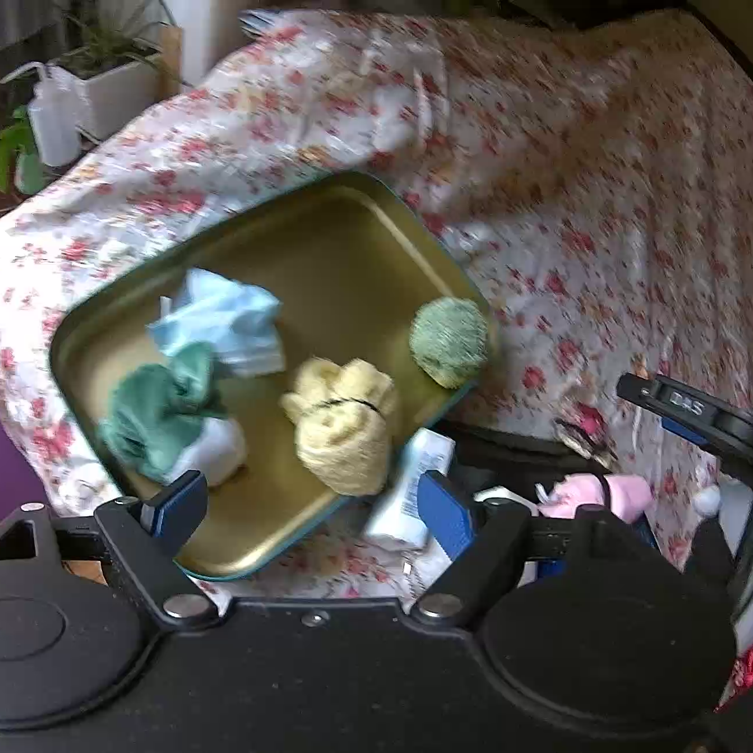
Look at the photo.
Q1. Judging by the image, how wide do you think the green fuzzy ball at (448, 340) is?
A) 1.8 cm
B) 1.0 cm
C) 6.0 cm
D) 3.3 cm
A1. C)

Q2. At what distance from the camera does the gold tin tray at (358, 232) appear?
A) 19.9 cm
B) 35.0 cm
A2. B)

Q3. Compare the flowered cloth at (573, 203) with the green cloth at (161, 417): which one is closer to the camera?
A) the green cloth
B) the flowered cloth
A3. A)

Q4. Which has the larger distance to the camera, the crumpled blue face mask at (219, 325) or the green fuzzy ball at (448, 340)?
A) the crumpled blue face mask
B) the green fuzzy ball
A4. B)

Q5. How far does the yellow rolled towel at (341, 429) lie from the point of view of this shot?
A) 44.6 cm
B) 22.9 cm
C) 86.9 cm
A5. B)

